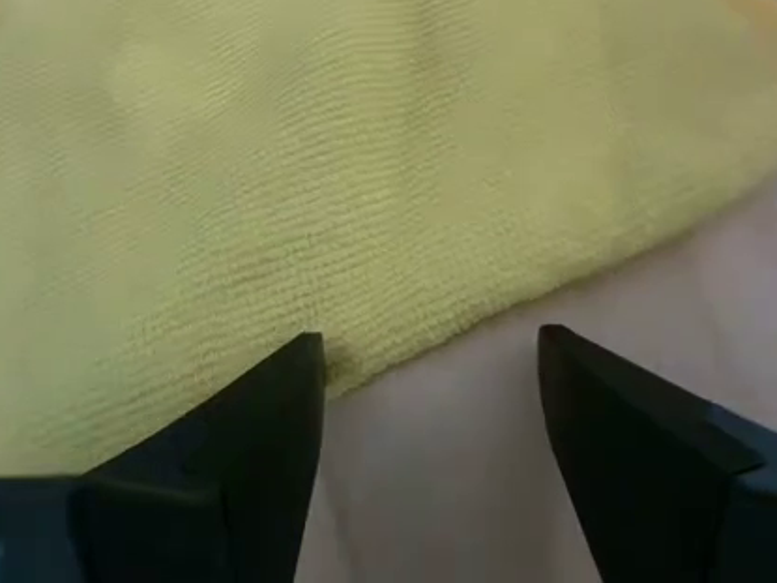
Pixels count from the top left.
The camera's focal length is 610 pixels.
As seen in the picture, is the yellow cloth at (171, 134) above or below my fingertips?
above
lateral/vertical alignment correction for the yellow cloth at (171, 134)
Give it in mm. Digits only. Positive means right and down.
-52, -35
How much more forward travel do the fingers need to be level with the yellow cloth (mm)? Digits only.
31
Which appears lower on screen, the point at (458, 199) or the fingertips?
the fingertips
